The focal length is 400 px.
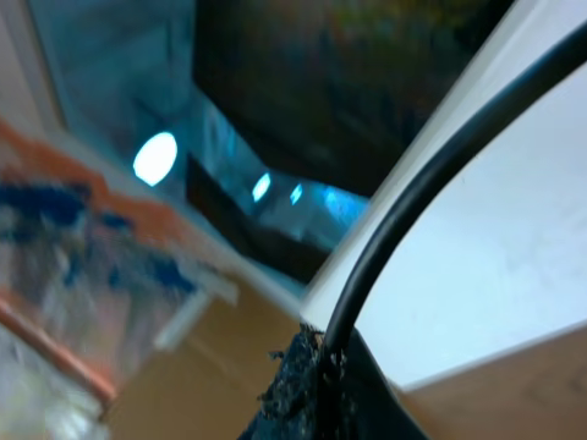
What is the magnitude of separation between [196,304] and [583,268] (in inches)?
34.65

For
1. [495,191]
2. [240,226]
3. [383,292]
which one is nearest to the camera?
[495,191]

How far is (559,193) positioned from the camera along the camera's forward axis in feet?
1.568

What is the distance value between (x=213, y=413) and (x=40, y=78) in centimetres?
100.3

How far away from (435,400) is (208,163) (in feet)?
2.537

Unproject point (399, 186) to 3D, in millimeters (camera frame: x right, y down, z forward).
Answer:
(174, -55, 640)

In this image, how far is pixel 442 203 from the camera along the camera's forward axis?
23.27 inches

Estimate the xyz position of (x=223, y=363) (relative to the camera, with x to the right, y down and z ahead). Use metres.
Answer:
(-0.176, 0.364, 1.017)

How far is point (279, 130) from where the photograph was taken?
2.587 ft

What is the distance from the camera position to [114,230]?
114.0 cm

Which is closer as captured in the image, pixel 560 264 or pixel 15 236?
pixel 560 264

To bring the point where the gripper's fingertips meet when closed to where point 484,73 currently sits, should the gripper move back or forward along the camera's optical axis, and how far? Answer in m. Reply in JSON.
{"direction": "forward", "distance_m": 0.348}

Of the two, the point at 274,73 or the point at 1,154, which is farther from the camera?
the point at 1,154

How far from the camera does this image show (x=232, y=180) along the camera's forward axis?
39.00 inches

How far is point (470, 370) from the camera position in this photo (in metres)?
0.813

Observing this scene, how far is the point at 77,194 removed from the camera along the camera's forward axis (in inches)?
46.09

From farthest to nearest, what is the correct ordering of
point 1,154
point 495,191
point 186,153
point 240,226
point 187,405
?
point 1,154 → point 240,226 → point 186,153 → point 187,405 → point 495,191

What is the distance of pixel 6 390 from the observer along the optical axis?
894 mm

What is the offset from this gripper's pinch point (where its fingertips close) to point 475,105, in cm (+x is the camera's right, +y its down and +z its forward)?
(21.8, -17.5, 37.7)

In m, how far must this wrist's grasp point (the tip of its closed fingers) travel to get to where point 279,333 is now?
1.035

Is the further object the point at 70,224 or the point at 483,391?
the point at 70,224

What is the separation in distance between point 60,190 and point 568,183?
1222mm

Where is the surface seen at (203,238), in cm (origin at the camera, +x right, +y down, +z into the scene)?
(-26.3, 5.6, 119.1)

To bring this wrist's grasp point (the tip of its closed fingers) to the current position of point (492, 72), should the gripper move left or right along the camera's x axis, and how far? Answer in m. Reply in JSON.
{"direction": "right", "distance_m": 0.221}

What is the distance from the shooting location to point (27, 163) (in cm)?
118.4

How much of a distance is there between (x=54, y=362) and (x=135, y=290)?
0.767 ft

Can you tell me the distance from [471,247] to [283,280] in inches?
25.05
